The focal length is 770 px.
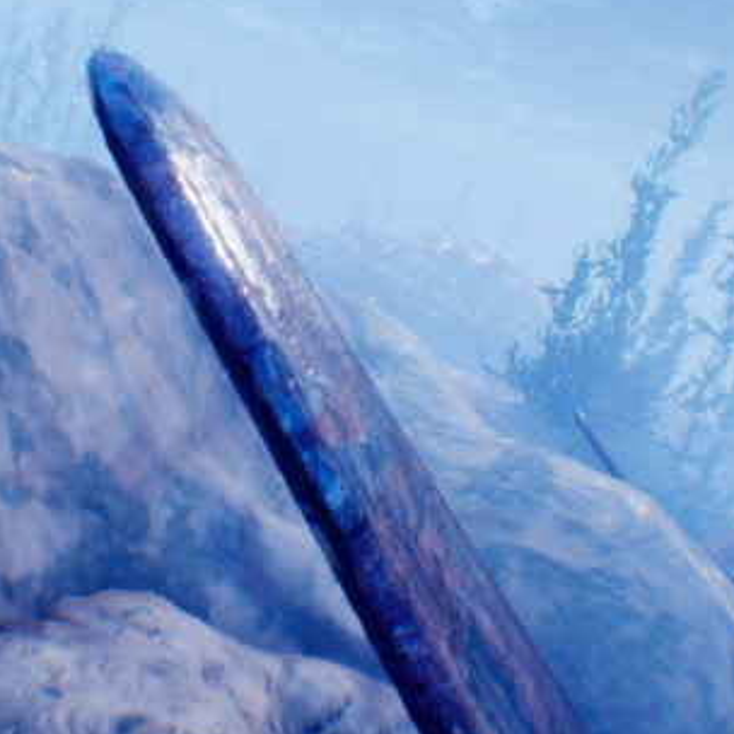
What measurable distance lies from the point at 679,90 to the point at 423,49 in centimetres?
1199

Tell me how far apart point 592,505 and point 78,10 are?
6888cm

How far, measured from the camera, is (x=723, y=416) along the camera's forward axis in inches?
741

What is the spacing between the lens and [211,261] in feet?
9.58

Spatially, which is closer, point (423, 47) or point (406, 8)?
point (406, 8)

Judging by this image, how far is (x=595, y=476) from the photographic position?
329 inches

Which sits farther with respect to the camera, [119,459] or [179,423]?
[179,423]

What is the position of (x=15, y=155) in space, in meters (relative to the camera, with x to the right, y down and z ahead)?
(-2.80, -1.68, 5.66)

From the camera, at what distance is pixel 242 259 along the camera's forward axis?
3321 mm

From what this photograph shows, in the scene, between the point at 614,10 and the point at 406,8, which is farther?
the point at 406,8

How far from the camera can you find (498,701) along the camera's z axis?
3715 mm

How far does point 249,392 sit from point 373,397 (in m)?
1.80

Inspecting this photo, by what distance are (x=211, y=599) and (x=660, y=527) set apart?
14.6 feet

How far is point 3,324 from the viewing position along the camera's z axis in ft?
15.6

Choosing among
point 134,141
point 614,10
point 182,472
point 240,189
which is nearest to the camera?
point 134,141

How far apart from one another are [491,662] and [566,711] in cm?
162

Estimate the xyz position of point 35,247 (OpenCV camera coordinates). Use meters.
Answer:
(-2.41, -0.87, 5.27)

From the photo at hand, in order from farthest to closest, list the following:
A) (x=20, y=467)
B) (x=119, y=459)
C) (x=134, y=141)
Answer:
(x=119, y=459) > (x=20, y=467) > (x=134, y=141)

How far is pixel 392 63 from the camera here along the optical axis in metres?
41.6

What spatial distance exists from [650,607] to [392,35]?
3376cm

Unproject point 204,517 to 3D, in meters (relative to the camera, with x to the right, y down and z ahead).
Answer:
(-1.17, 1.03, 5.50)

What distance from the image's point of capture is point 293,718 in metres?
4.45

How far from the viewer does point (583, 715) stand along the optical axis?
5.92 meters
